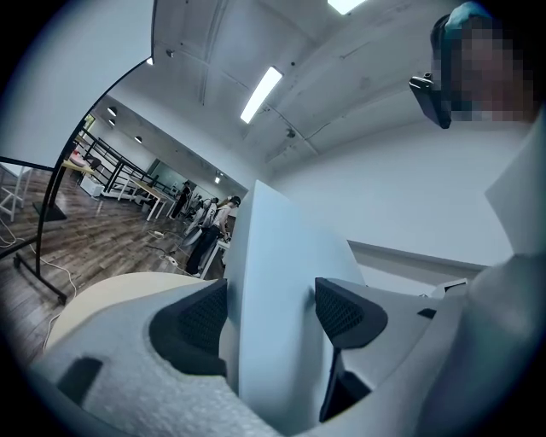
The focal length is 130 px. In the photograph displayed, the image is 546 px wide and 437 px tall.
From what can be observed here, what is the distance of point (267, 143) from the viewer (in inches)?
123.70

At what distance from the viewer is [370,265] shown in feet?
2.991

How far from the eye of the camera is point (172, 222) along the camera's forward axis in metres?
4.125

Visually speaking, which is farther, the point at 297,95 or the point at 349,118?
the point at 297,95

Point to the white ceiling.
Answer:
(212, 50)

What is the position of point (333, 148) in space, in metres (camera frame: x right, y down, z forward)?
(1.101, -1.169, 2.031)

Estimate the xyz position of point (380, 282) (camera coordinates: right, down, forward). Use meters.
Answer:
(0.860, 0.540, 0.783)

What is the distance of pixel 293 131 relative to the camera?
199.1cm

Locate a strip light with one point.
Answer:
[260,93]

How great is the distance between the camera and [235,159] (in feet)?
10.631

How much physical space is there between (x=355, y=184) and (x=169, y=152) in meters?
6.035

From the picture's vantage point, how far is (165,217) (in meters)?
4.153

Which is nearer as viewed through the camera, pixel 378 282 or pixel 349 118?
pixel 378 282

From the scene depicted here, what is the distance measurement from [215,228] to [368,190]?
218.4cm

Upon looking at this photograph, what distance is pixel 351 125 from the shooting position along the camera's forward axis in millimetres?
1521

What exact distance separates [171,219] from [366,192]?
5792mm

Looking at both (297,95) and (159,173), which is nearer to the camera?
(297,95)

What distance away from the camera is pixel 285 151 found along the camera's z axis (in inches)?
106.95

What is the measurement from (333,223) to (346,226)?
16.0 cm
